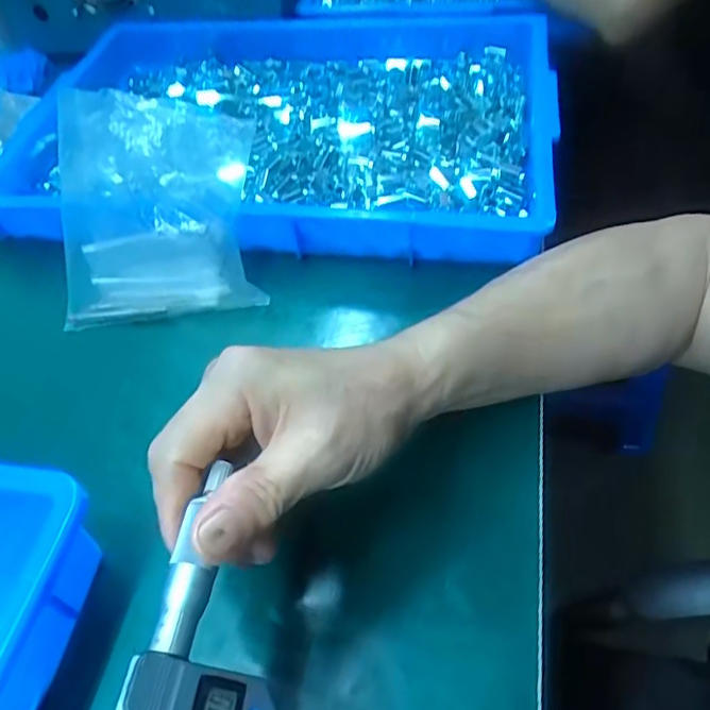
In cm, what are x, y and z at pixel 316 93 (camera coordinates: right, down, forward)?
(-3.5, -23.8, 56.7)

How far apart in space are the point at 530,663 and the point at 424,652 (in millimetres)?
47

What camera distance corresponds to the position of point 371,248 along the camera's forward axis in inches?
17.06

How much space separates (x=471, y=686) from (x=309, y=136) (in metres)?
0.411

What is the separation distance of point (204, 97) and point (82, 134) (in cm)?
19.5

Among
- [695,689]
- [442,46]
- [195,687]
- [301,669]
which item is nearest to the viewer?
[195,687]

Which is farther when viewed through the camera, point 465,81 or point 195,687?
point 465,81

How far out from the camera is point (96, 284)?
41.6 centimetres

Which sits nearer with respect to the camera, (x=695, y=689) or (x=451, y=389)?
(x=451, y=389)

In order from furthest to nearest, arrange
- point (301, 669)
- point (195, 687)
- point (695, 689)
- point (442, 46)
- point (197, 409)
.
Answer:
point (442, 46)
point (695, 689)
point (301, 669)
point (197, 409)
point (195, 687)

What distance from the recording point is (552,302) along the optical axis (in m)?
0.331

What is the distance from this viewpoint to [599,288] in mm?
343

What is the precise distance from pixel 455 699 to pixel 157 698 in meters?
0.138

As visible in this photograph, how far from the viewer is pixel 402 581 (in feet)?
0.997

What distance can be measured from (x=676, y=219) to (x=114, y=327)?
0.373m

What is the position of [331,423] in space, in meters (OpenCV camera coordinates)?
(-0.010, 0.027, 0.251)

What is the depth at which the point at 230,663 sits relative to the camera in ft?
0.951

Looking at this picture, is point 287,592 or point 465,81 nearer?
point 287,592

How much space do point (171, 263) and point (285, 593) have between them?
8.71 inches

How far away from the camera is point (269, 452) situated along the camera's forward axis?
9.59 inches

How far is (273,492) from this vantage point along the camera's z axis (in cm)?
23.5

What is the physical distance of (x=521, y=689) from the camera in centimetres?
27.1

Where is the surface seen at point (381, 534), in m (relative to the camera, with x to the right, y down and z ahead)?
(0.013, 0.089, 0.312)
